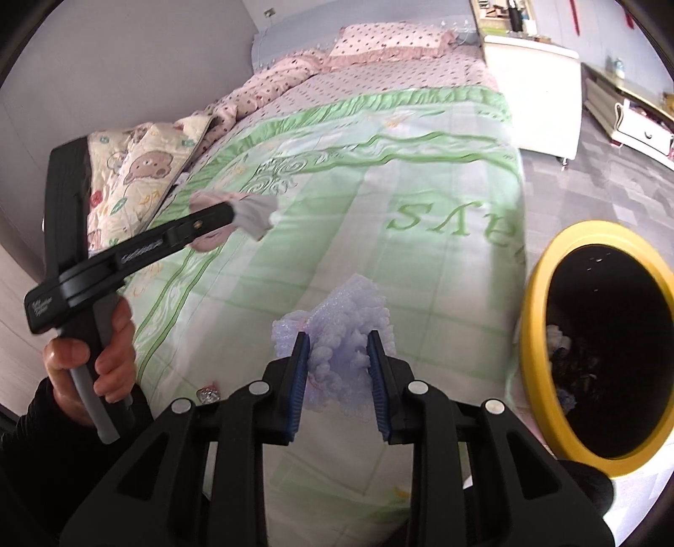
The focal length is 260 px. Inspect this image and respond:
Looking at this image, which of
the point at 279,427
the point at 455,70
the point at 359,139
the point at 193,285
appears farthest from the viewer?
the point at 455,70

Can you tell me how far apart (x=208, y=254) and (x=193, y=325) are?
6.06 inches

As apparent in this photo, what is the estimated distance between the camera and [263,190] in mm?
513

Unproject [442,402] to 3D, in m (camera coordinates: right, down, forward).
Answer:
(0.032, 0.040, 0.068)

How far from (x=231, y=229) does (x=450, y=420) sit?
0.211 meters

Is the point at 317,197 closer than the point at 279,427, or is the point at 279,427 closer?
the point at 279,427

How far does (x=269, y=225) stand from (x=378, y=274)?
0.132 m

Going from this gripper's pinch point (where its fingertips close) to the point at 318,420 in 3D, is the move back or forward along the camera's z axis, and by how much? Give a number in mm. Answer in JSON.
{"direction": "forward", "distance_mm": 78}

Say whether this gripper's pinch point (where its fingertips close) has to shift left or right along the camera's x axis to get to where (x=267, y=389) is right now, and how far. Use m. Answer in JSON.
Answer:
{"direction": "left", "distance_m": 0.024}

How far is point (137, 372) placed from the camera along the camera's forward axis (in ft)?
1.063

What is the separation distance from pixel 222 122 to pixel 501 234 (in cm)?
133.7

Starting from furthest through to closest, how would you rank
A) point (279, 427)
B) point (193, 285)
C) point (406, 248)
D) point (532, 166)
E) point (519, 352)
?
point (532, 166) → point (193, 285) → point (406, 248) → point (519, 352) → point (279, 427)

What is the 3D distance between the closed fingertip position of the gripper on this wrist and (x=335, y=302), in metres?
0.022

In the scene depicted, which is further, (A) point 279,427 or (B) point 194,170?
(B) point 194,170

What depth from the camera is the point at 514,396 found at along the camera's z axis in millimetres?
177

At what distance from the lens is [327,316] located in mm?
130

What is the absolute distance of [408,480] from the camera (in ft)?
0.499

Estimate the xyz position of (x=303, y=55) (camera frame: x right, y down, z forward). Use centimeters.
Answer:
(-23.2, -147.2, 127.9)

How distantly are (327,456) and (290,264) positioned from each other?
9.37 inches

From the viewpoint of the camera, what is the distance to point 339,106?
0.712 meters

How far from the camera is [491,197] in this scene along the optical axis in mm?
283

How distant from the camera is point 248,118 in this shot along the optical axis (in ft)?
3.590

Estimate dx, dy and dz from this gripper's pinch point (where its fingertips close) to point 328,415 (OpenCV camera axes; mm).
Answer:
(-10, 91, 78)

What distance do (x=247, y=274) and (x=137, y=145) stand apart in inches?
45.42

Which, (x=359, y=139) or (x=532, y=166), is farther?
(x=532, y=166)

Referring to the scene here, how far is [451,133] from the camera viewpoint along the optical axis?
0.391 metres

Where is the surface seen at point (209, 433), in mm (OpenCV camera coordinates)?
(-40, 50, 62)
